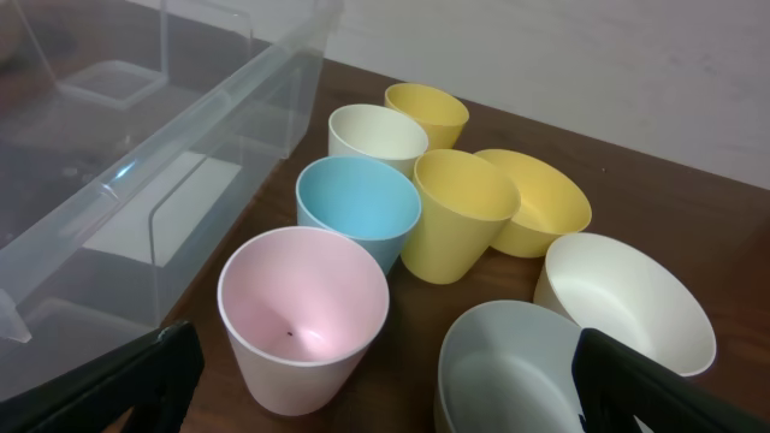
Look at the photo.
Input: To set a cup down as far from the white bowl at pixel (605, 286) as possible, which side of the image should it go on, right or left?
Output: left
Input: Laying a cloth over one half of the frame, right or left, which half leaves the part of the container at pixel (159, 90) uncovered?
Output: right
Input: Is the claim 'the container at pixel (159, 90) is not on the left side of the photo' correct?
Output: no
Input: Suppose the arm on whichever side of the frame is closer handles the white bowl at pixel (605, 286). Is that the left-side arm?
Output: no
